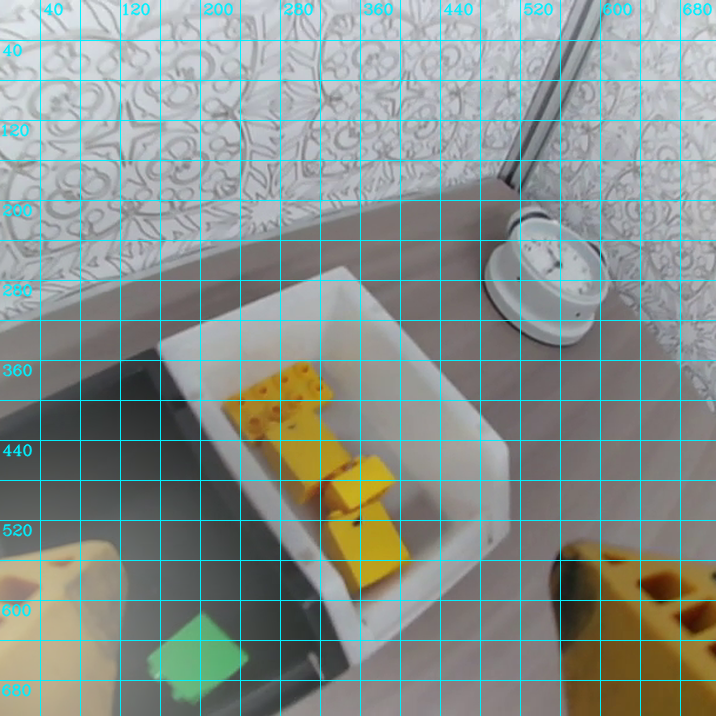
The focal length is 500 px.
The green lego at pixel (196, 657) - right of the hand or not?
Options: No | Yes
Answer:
No
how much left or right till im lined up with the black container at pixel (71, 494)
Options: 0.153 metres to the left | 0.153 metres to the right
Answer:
0.153 metres to the left
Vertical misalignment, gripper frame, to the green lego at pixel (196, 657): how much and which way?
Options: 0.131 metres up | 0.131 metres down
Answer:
0.131 metres down
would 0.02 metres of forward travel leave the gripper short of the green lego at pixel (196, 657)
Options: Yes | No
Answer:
Yes
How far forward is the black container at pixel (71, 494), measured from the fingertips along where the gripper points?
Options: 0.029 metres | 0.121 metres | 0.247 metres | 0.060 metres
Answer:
0.121 metres
